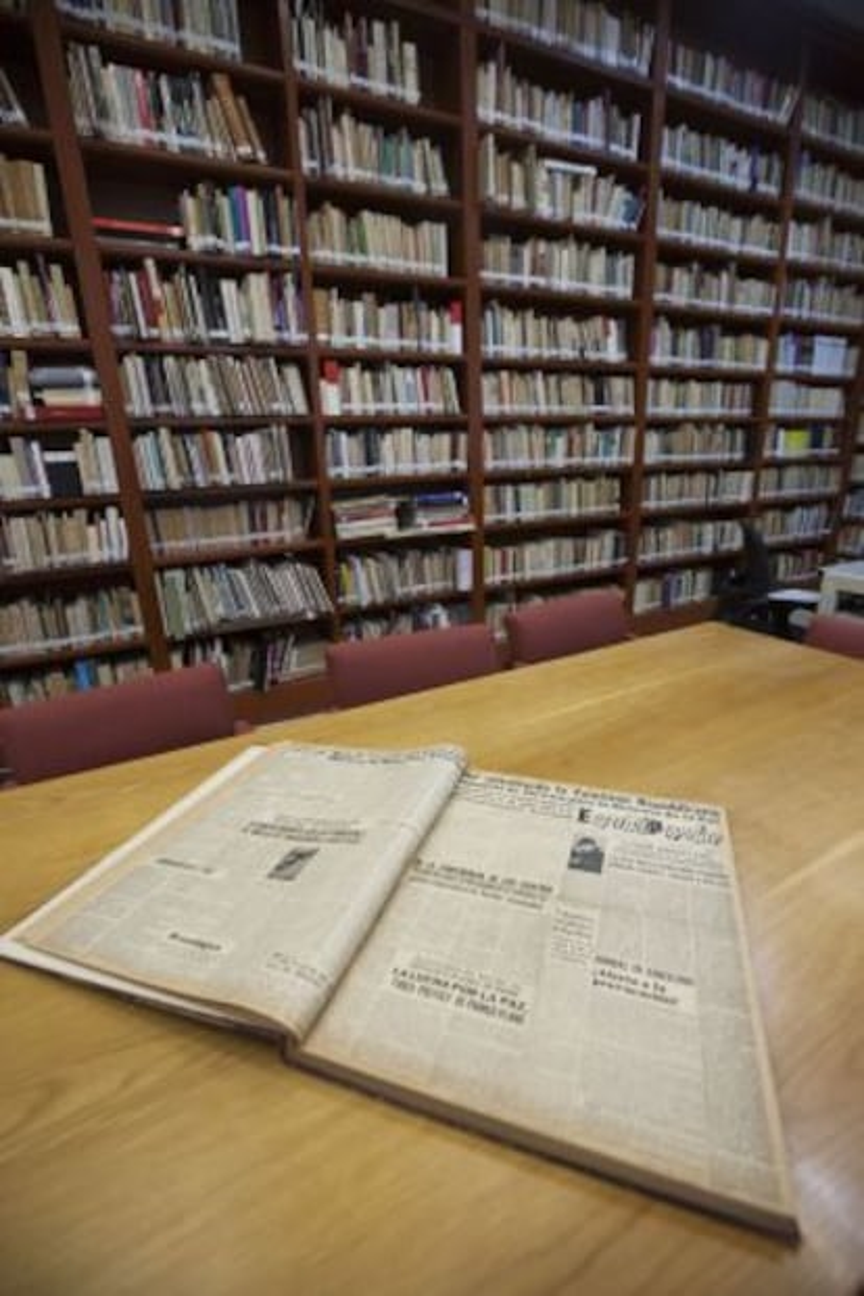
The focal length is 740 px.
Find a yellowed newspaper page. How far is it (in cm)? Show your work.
Pixel: (574, 994)
Edges: (412, 869), (792, 1207)
Size in the image = sqrt((792 - 412)^2 + (1207 - 869)^2) = 509 px
True size: about 43.0 cm
Distance from the camera = focal length * true size / size in the image = 740 * 43.0 / 509 = 62.5 cm
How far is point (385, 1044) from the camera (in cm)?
60.1
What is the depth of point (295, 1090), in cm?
59.3
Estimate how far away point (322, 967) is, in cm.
62.3
